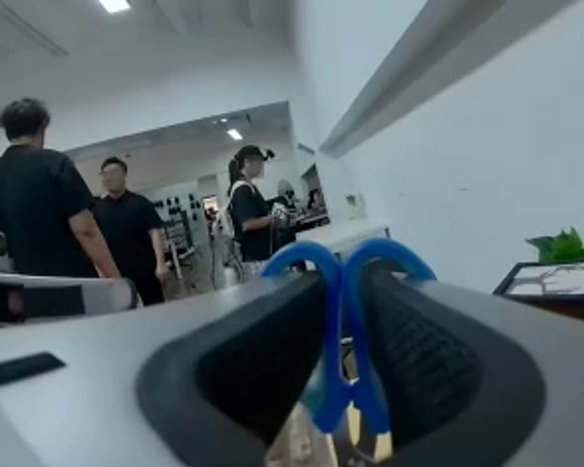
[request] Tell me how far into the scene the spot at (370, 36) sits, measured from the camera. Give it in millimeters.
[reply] approximately 894 millimeters
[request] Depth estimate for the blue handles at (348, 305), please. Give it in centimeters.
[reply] approximately 11.9 centimeters
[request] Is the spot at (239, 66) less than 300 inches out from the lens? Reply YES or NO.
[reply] YES
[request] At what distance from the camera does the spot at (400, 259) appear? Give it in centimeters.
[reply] approximately 11.0 centimeters
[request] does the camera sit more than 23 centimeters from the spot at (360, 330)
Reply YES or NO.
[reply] NO
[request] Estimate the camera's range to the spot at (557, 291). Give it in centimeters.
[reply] approximately 43.0 centimeters
